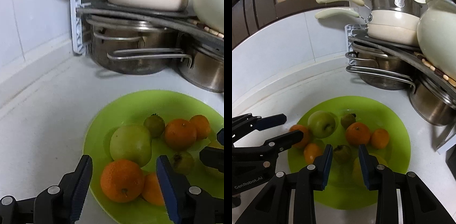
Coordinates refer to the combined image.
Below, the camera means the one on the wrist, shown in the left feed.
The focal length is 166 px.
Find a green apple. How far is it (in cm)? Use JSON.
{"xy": [130, 145], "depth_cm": 16.4}
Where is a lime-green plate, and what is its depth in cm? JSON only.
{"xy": [193, 104], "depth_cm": 25.6}
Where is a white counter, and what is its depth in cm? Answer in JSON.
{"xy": [5, 123], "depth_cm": 22.6}
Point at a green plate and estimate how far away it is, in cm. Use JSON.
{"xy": [180, 101], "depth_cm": 26.1}
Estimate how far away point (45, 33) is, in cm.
29.0
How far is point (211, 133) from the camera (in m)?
0.225
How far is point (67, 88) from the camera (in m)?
0.294
